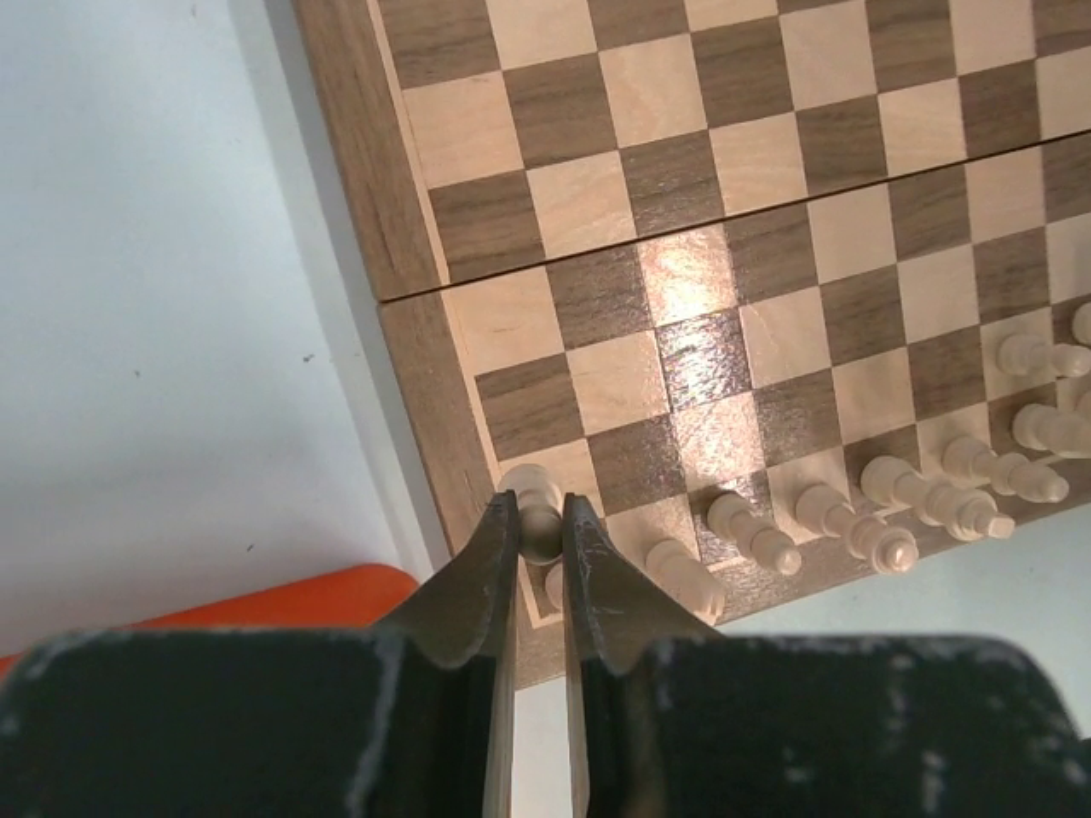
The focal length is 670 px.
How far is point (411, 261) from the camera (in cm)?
20.4
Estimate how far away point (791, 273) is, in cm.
22.6
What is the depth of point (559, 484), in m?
0.225
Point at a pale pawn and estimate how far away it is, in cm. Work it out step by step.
Location: (762, 544)
Endpoints: (741, 553), (768, 522)
Apparent size = √((768 − 741)² + (553 − 522)²) = 41 px
Physical size ≈ 1.3 cm
Depth = focal length × physical size / apparent size = 670 × 1.3 / 41 = 21.2 cm
